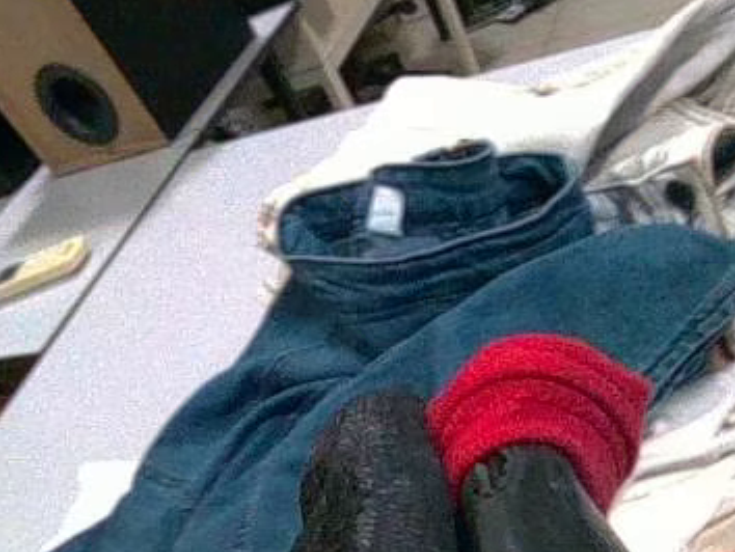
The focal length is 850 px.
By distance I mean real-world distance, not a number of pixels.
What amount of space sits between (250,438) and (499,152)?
218 millimetres

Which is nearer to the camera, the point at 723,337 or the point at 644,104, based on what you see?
the point at 723,337

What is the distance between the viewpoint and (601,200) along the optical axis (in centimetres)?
48.2

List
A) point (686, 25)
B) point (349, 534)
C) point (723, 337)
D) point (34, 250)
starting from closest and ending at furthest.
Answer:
point (349, 534), point (723, 337), point (686, 25), point (34, 250)

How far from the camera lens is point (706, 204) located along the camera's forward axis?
0.434 m

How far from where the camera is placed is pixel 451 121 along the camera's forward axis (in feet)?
1.781

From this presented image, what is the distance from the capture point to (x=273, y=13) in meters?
1.191

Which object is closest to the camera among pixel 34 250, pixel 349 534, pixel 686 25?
pixel 349 534

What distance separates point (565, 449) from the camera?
0.257ft

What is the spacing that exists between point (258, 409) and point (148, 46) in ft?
2.112

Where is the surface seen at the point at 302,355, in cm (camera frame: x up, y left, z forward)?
(-4.7, 3.8, 48.3)

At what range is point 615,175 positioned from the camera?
0.476 metres

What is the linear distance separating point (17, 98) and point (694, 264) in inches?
35.63

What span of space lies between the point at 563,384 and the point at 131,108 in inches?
37.85

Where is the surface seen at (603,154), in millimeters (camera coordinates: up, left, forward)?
(69, -136, 493)

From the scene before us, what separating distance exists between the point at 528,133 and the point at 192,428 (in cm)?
26.4

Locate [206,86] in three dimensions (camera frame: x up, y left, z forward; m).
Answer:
(0.230, 0.198, 1.054)

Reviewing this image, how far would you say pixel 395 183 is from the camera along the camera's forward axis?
1.499 ft

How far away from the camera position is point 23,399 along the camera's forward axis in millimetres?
719

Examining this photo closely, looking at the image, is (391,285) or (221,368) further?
(221,368)

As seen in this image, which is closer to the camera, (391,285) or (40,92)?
(391,285)

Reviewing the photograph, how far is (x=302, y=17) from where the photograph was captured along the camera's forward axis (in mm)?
1213

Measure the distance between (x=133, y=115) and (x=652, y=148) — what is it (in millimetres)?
679
